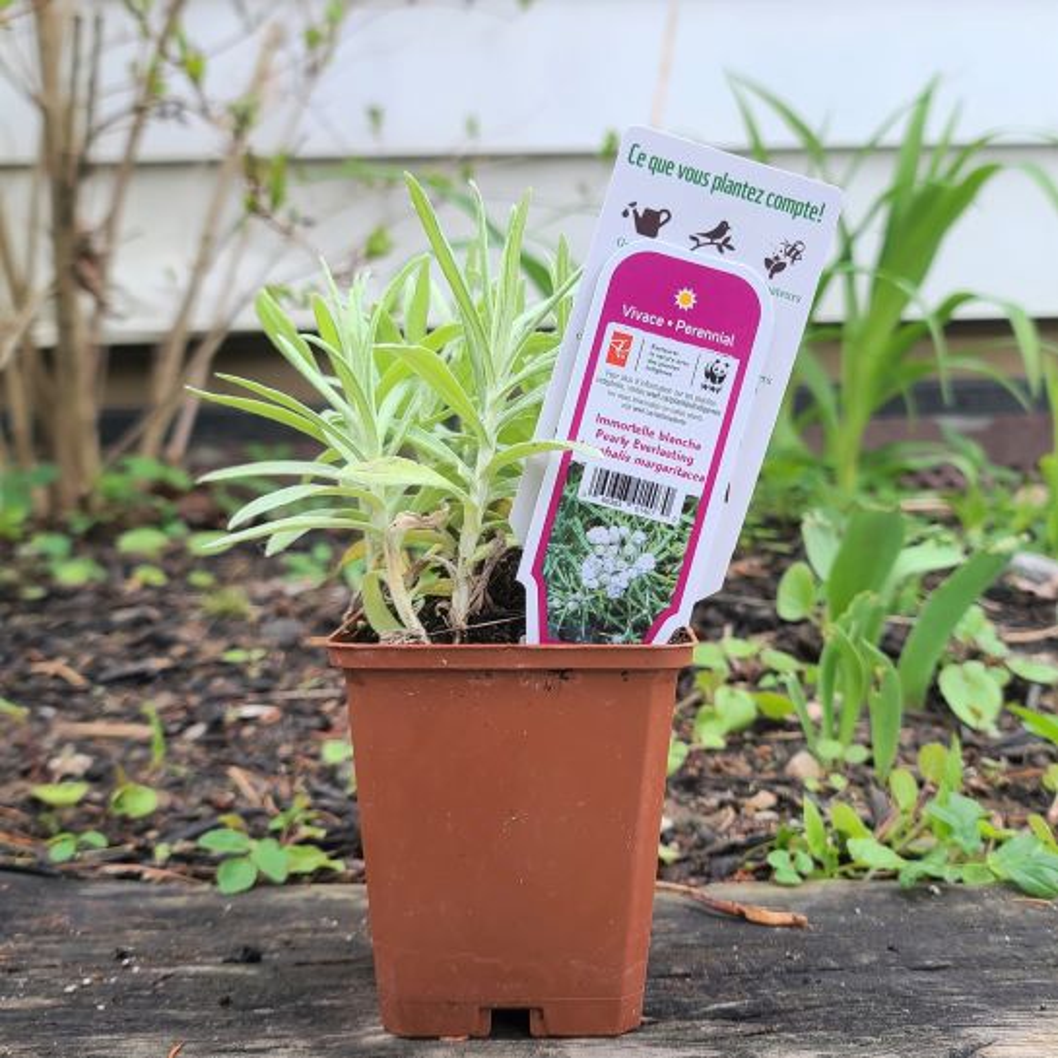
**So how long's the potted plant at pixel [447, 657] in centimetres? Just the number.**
22.1

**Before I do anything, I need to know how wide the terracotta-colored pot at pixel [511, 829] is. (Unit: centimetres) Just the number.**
9.9

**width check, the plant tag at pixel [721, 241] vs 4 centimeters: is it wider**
Yes.

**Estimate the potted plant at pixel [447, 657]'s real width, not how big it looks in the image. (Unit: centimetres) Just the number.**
8.7

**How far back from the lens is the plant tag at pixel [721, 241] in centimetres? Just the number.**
45.8

